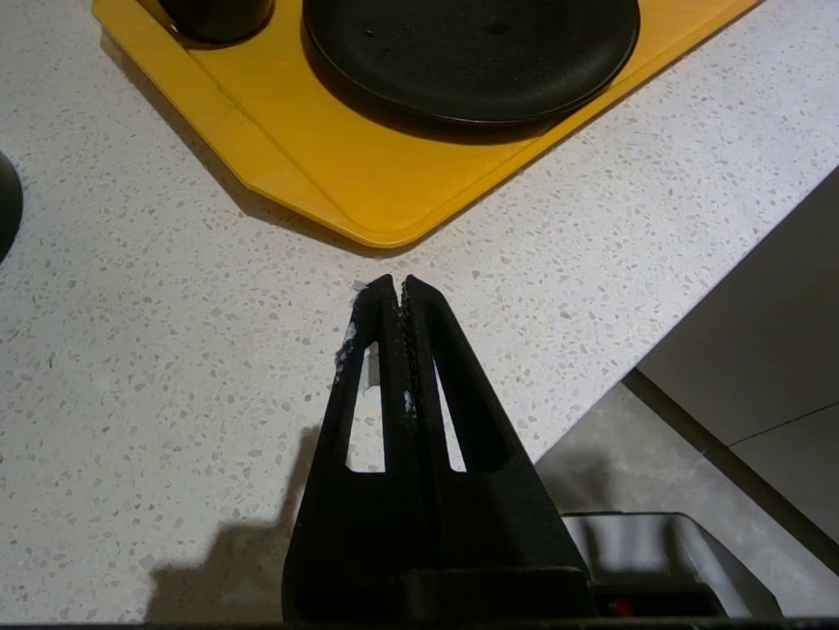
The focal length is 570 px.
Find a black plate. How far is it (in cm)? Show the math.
Location: (474, 62)
Edges: (327, 63), (624, 63)
Size in pixels = 624 - 327 = 297 px
True size ≈ 17.1 cm
Depth = focal length × true size / size in pixels = 570 × 17.1 / 297 = 32.8 cm
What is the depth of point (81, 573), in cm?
22.2
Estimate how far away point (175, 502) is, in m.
0.234
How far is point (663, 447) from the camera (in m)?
1.057
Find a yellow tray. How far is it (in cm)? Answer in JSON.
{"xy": [377, 180], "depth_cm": 30.5}
